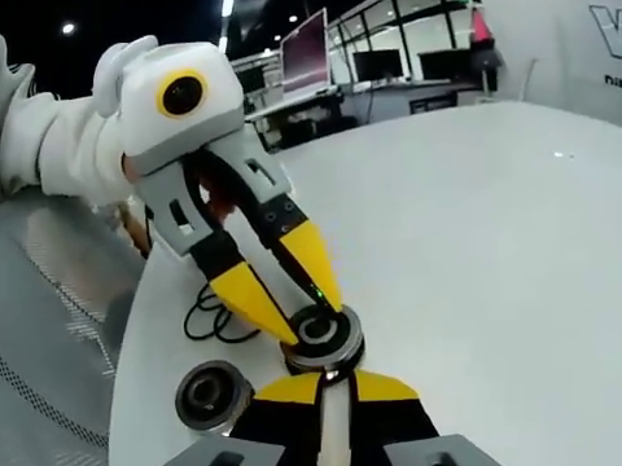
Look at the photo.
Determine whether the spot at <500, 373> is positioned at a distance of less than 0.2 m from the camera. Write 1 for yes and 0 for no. 1
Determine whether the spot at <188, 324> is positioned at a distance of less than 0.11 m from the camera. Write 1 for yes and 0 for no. 0
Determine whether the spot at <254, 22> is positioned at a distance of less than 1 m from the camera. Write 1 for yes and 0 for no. 1
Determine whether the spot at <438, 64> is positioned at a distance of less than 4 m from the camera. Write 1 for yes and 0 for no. 1
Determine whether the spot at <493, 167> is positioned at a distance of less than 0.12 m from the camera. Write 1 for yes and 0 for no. 0
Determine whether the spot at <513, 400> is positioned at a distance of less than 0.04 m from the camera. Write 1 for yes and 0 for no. 0
